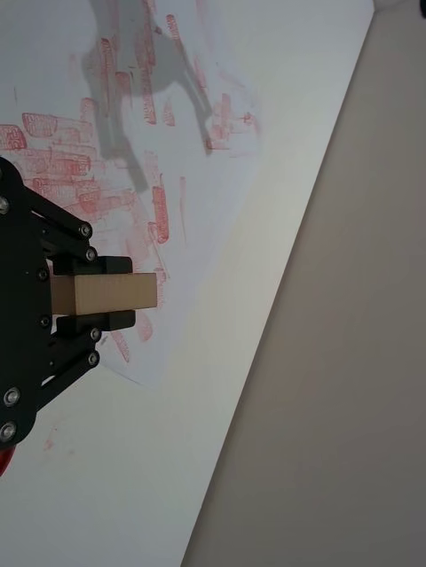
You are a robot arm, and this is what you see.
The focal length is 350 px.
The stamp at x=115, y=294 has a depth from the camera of 15.8 cm.
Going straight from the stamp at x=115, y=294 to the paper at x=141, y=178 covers 12.0 cm.
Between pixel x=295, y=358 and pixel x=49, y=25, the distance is 33.1 cm.
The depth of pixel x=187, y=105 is 27.8 cm.
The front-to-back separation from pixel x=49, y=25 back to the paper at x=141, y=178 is 5.6 cm.
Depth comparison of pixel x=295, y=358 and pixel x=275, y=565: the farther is pixel x=295, y=358.
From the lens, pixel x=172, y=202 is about 27.5 cm away.
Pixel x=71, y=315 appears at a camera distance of 14.6 cm.
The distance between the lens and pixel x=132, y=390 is 26.2 cm.
